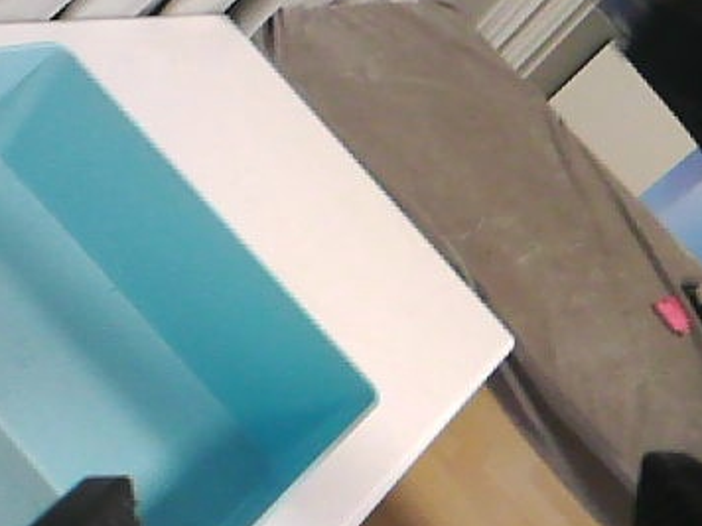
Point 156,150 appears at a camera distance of 62 centimetres.
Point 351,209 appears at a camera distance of 94 centimetres.
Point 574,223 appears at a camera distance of 135 centimetres.
